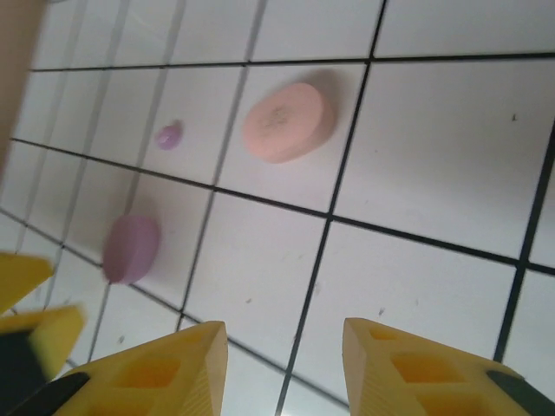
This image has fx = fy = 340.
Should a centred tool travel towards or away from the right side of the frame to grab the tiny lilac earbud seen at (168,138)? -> away from
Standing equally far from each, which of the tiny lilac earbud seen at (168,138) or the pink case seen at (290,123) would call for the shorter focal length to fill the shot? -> the pink case
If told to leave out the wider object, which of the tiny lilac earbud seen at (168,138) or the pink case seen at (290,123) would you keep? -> the tiny lilac earbud
